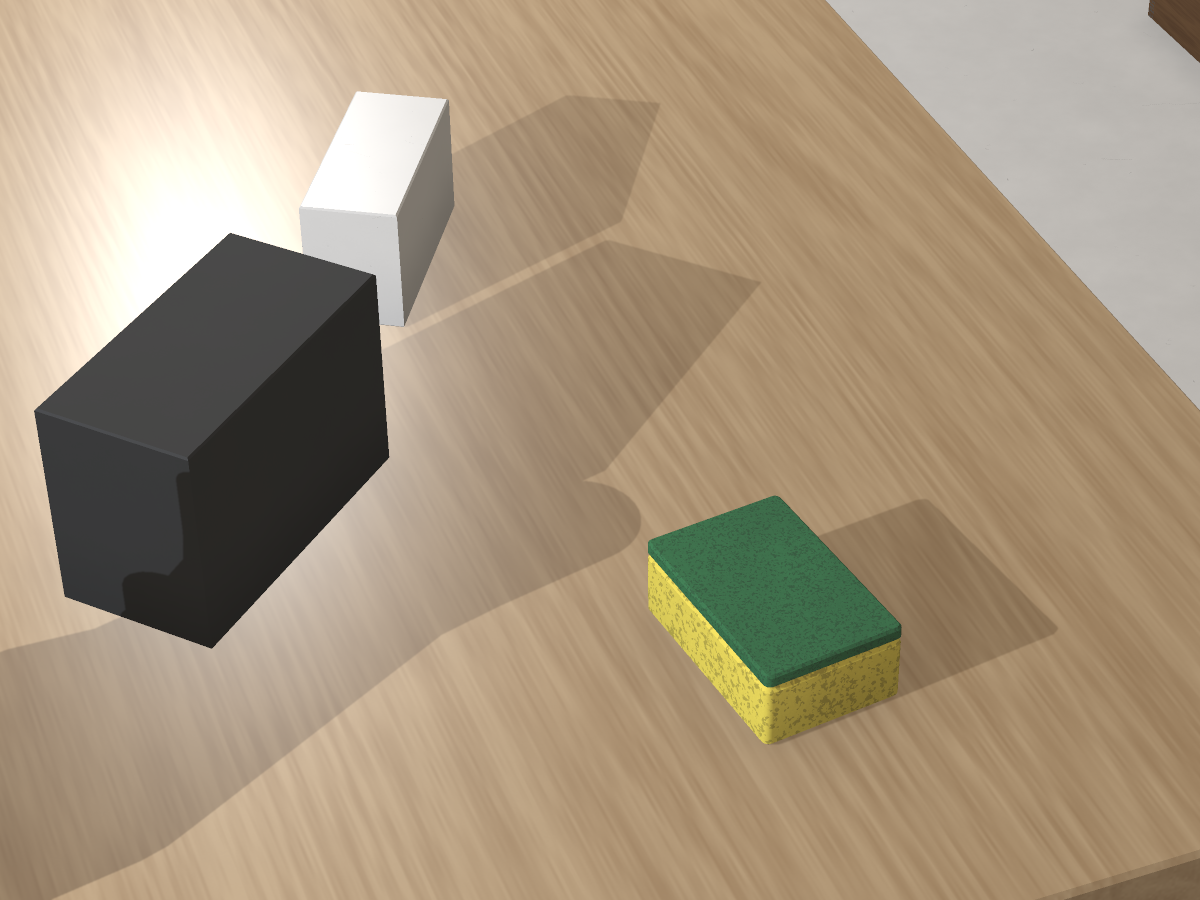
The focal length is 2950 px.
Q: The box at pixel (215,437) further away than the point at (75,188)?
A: No.
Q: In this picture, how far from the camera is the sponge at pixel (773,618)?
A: Approximately 106.1 cm.
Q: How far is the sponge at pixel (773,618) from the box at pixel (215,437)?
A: Approximately 21.1 cm.
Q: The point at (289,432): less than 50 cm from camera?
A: No.
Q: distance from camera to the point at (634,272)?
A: Approximately 129.7 cm.
